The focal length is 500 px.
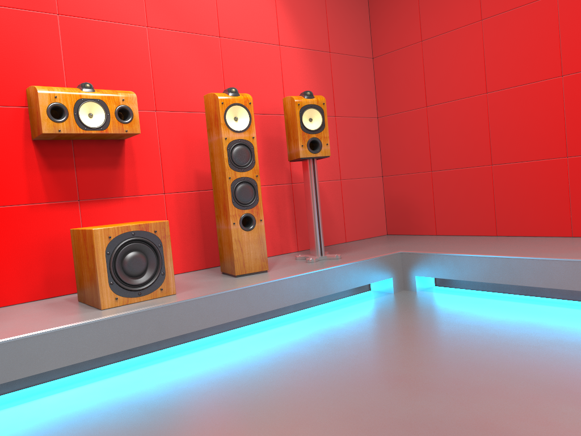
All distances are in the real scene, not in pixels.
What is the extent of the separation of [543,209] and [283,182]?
1745mm

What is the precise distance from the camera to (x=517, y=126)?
3353 millimetres

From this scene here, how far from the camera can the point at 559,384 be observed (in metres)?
1.62

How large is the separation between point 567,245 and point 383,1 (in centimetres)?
243

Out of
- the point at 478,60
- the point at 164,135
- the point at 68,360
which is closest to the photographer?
the point at 68,360

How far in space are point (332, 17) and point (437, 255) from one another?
6.95 feet

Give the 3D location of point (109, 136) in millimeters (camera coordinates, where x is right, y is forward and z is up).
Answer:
(-982, 2734, 442)

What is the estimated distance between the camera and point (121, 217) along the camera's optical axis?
9.49 feet

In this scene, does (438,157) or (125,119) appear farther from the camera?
(438,157)

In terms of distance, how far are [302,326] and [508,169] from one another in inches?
73.9

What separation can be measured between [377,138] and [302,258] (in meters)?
1.52

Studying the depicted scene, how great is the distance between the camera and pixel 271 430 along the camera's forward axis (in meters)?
1.48

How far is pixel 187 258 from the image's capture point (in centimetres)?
315

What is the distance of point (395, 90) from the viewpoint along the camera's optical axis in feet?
13.4

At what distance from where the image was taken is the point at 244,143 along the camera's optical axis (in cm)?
278

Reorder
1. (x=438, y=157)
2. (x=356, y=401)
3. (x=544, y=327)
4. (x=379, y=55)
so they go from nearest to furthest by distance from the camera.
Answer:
1. (x=356, y=401)
2. (x=544, y=327)
3. (x=438, y=157)
4. (x=379, y=55)

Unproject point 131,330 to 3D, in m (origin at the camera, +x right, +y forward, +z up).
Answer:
(-0.67, 2.11, -0.47)

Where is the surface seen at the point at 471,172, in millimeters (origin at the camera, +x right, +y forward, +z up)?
(1311, 3649, 327)

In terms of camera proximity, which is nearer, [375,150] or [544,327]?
[544,327]

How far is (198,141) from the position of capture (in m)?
3.21

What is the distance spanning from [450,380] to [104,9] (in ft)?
8.59

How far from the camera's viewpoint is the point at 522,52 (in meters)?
3.28

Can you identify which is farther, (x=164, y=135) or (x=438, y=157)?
(x=438, y=157)
